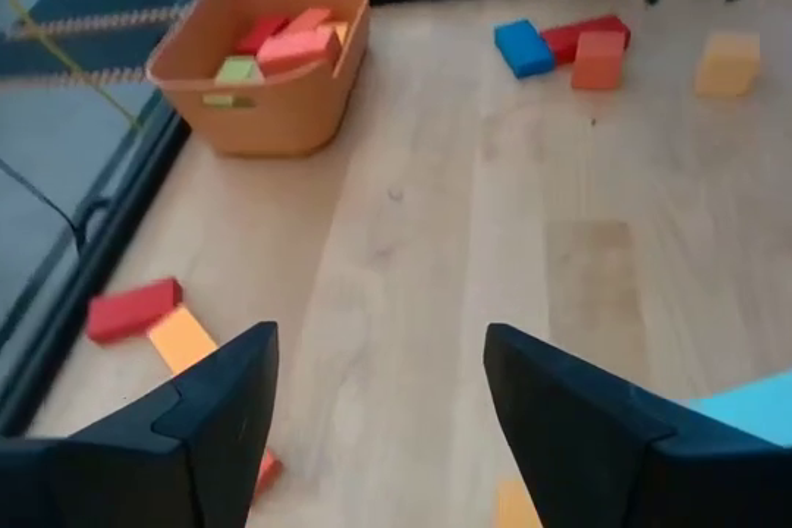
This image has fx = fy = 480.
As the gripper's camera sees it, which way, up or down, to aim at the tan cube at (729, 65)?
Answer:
Up
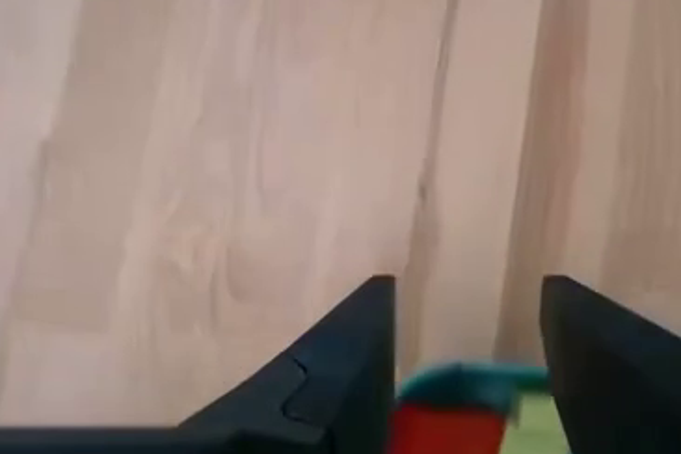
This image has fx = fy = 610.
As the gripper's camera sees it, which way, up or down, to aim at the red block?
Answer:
Down
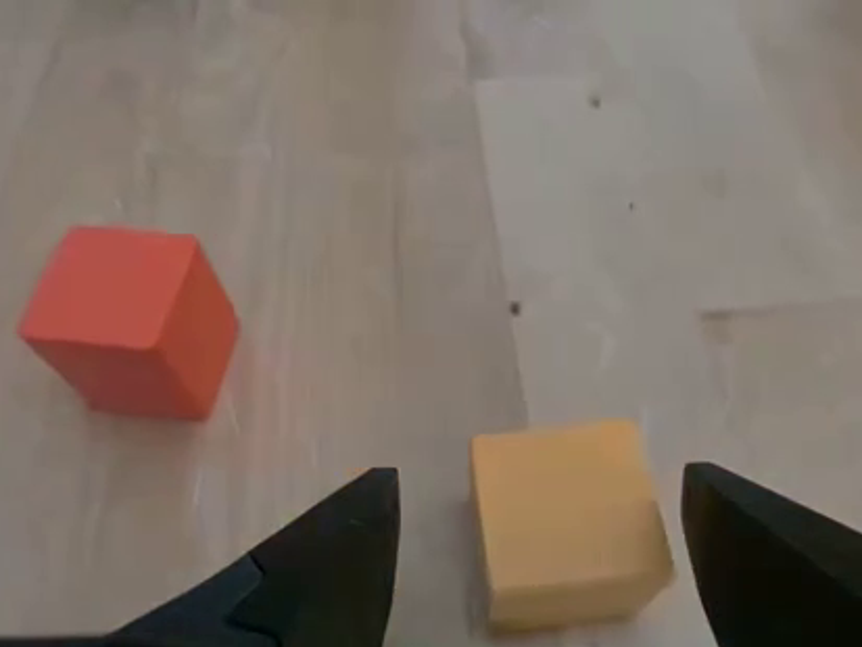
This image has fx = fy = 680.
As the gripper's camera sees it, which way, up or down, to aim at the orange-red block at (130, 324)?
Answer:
Up
